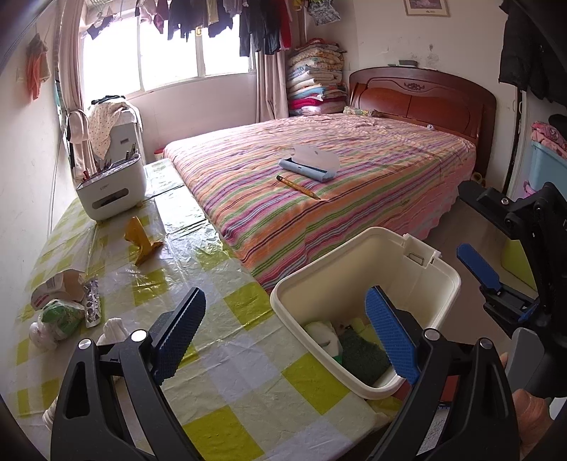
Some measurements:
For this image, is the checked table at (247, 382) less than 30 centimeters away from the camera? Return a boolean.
true
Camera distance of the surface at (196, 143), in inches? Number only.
43.5
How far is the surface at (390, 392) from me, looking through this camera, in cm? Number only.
13.2
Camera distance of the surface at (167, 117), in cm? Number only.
209.2
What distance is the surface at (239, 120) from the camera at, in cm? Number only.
263.7
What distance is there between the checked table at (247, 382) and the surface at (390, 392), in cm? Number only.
12.5
